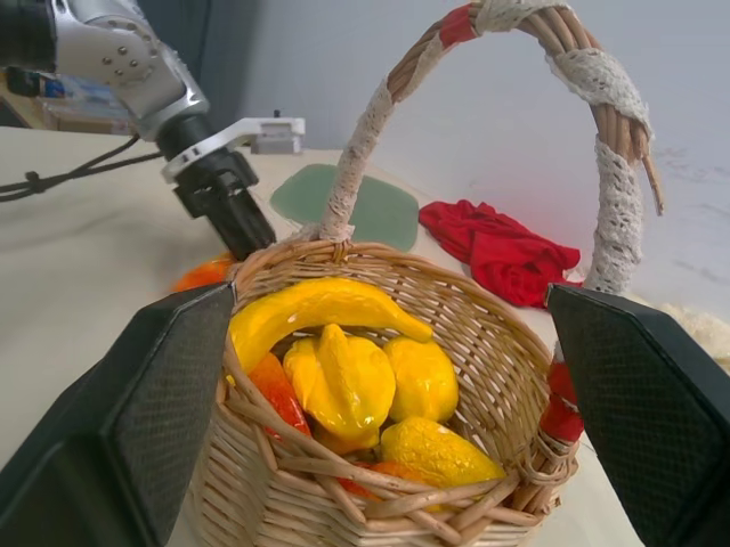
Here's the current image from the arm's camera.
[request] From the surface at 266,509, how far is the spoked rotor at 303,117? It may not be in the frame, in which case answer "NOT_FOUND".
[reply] NOT_FOUND
